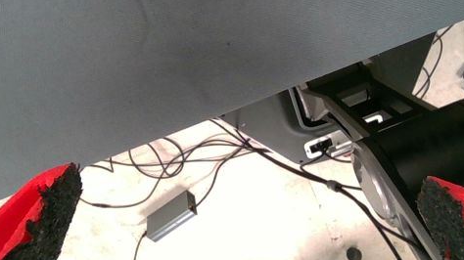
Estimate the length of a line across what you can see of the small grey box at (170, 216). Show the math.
Real size ≈ 9.4 cm
Opposite edges: (163, 205), (177, 226)
Size in the image = √((177 - 163)² + (226 - 205)²) = 25 px
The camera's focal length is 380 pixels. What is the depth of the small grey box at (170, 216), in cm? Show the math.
Depth = focal length × real size / size in the image = 380 × 9.4 / 25 = 142.9 cm
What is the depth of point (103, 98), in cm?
20.5
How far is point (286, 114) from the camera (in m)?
0.946
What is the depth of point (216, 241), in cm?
162.9
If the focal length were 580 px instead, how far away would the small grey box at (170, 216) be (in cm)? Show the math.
Depth = focal length × real size / size in the image = 580 × 9.4 / 25 = 218.1 cm
